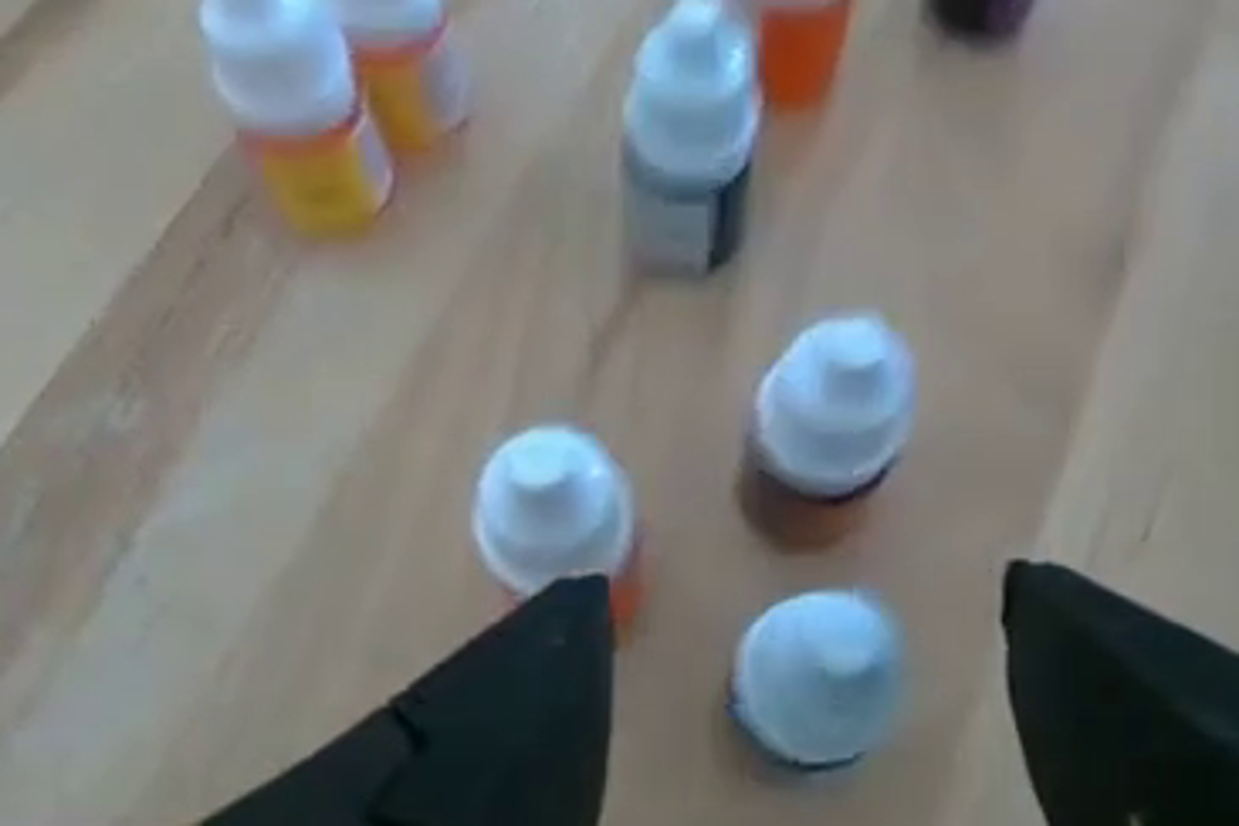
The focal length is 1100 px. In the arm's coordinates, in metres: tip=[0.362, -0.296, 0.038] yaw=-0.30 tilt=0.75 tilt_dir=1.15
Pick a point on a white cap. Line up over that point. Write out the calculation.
White cap: pixel (550, 495)
Where the gripper would land: (785, 614)
Offset right in the picture ≈ -0.026 m
Offset up in the picture ≈ 0.010 m
Picture right, in the arm's axes = (cos(yaw), sin(yaw)) = (cos(-0.30), sin(-0.30)) = (0.955, -0.296)
Picture up, in the arm's axes = (-sin(yaw), cos(yaw)) = (0.296, 0.955)
Move = offset right × picture right + offset up × picture up = -0.026 × (0.955, -0.296) + 0.010 × (0.296, 0.955) = (-0.022, 0.017) m
Target = tip + move = (0.362, -0.296) + (-0.022, 0.017) = (0.340, -0.279) m
Length of the move = √((-0.022)² + 0.017²) = 0.028 m
Lined up to begin with (within 0.02 m)? 0.028 ≥ 0.02, so no
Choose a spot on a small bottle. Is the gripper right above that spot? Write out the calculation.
Small bottle: pixel (279, 59)
Where the gripper would land: (785, 614)
Offset right in the picture ≈ -0.064 m
Offset up in the picture ≈ 0.071 m
Picture right, in the arm's axes = (cos(yaw), sin(yaw)) = (cos(-0.30), sin(-0.30)) = (0.955, -0.296)
Picture up, in the arm's axes = (-sin(yaw), cos(yaw)) = (0.296, 0.955)
Move = offset right × picture right + offset up × picture up = -0.064 × (0.955, -0.296) + 0.071 × (0.296, 0.955) = (-0.040, 0.087) m
Target = tip + move = (0.362, -0.296) + (-0.040, 0.087) = (0.322, -0.209) m
Length of the move = √((-0.040)² + 0.087²) = 0.096 m
Lined up (within 0.02 m)? 0.096 ≥ 0.02, so no
